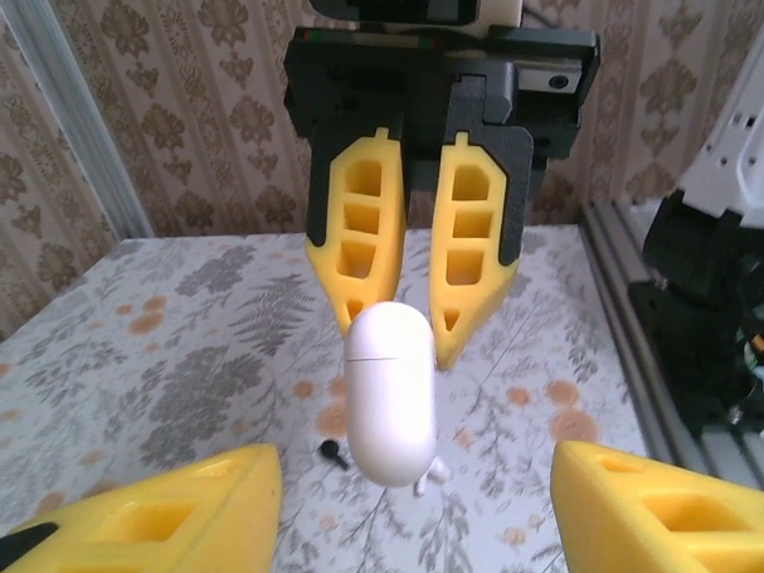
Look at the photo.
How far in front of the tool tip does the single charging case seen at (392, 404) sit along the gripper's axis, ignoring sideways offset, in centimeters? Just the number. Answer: 1.7
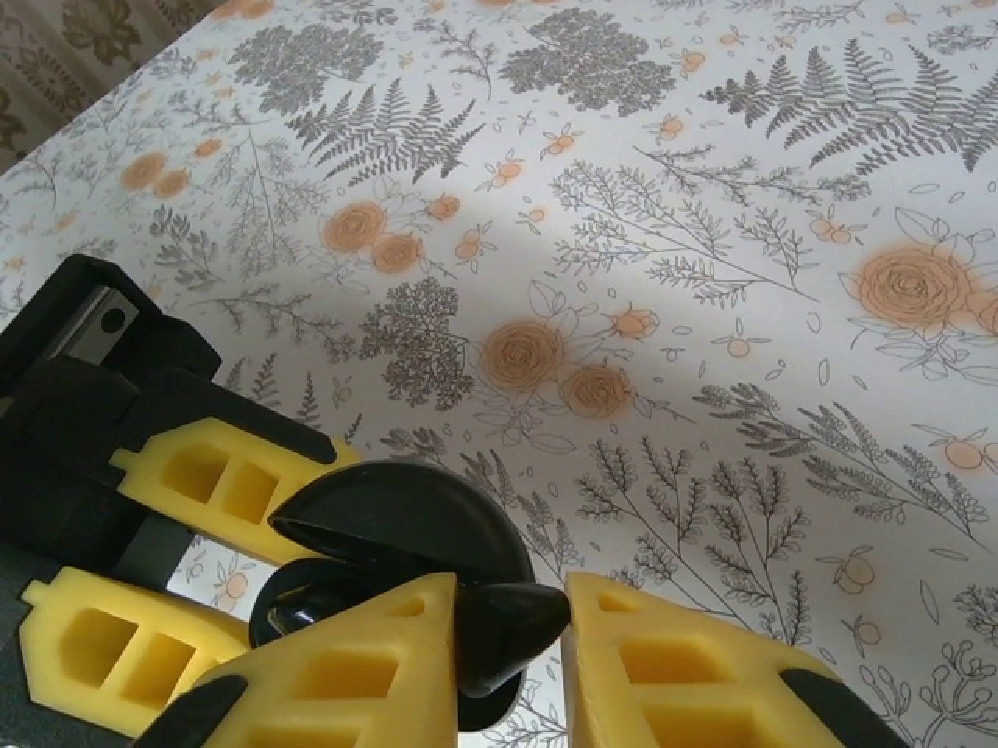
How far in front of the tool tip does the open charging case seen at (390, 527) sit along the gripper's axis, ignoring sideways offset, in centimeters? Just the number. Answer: 0.9
